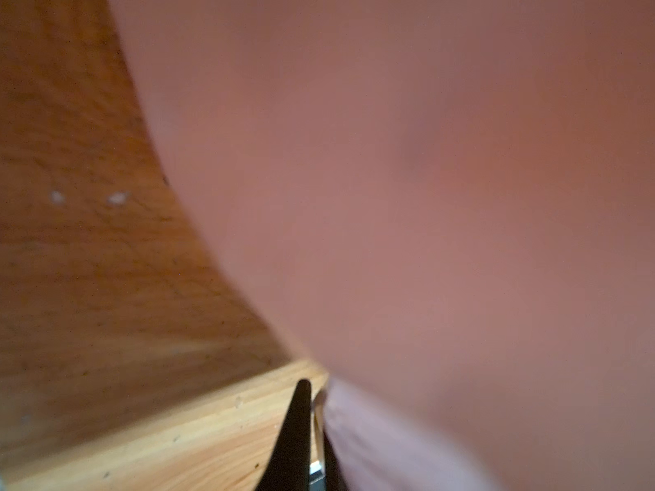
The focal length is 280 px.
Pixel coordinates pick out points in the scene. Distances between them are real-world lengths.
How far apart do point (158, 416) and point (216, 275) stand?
0.05 metres

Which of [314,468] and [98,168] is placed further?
[314,468]

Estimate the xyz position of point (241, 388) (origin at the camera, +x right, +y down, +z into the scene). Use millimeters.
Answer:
(-31, 48, 100)

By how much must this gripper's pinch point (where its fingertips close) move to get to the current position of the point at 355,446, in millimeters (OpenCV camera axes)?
(12, -2, -27)

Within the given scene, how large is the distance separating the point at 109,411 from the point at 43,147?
0.224 ft

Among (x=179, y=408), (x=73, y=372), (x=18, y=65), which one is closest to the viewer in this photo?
(x=18, y=65)

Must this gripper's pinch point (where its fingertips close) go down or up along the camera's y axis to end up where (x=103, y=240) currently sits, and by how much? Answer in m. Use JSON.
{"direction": "up", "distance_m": 0.049}

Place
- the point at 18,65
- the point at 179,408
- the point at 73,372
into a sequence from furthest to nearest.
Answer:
the point at 179,408, the point at 73,372, the point at 18,65

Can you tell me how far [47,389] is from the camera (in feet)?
0.22

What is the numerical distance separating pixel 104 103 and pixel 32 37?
0.01m

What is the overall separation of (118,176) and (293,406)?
0.07m

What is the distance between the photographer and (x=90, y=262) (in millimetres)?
59

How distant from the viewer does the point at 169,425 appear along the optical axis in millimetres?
90

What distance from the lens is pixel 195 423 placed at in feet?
0.31

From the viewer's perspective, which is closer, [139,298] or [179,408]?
[139,298]

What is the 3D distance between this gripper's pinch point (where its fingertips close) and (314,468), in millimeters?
26

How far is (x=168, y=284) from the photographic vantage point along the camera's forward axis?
70 mm

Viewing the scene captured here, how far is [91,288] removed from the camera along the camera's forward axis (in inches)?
2.42

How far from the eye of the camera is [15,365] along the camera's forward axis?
60 millimetres

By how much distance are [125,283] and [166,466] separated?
0.07 m

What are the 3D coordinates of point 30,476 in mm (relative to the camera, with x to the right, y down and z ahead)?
(-81, 58, 73)

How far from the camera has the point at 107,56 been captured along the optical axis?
0.155 feet

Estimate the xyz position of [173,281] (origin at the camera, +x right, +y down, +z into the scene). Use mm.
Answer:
(-41, 9, 71)

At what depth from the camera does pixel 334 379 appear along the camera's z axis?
0.10 m

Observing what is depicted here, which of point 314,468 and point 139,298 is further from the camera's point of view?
point 314,468

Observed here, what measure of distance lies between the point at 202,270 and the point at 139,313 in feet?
0.06
